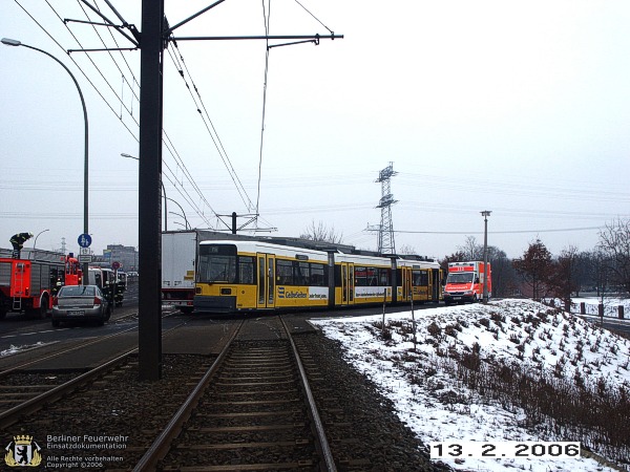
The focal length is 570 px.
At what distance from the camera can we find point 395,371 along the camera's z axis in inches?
436

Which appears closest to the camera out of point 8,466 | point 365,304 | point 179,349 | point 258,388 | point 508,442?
point 8,466

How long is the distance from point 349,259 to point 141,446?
83.3 ft

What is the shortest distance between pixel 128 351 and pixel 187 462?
7.74m

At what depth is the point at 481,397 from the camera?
9.35 m

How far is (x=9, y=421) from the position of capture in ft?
21.0

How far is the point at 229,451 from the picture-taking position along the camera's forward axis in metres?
5.50

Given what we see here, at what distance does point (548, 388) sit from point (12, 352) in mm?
12168

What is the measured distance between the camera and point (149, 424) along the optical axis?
6352mm

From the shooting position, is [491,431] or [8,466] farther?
[491,431]

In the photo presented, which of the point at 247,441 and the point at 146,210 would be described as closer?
the point at 247,441

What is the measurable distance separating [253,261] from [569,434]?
17.1 meters

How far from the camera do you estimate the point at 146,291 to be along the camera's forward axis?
9336 millimetres

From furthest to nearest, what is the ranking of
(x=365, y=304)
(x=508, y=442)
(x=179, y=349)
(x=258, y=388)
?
(x=365, y=304)
(x=179, y=349)
(x=258, y=388)
(x=508, y=442)

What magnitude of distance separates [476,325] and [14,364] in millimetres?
18759

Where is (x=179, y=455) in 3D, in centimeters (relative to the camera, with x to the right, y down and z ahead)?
(-127, 205, 531)

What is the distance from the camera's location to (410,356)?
13359 millimetres

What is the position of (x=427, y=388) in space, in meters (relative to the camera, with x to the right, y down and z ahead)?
(1.87, 2.53, 9.45)

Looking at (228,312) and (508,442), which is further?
(228,312)

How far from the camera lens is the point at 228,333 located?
1708cm

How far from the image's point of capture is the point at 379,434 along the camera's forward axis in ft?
20.3

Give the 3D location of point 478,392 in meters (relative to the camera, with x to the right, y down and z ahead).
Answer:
(2.79, 2.68, 9.73)

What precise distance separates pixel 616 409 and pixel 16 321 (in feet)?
79.2
